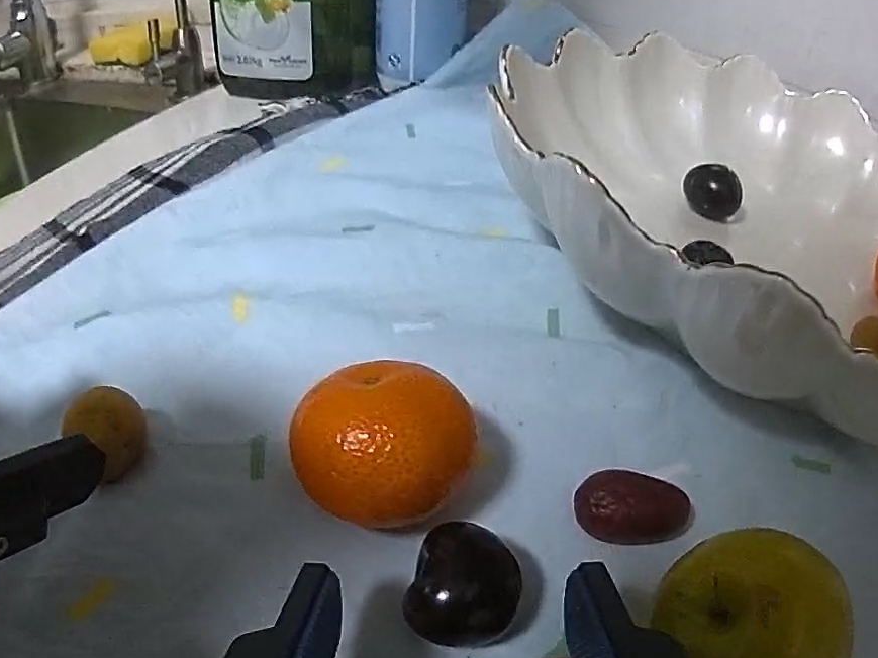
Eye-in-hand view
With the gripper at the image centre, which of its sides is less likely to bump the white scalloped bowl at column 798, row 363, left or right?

left

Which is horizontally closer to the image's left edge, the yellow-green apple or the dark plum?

the dark plum

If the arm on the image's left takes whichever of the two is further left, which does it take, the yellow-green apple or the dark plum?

the dark plum

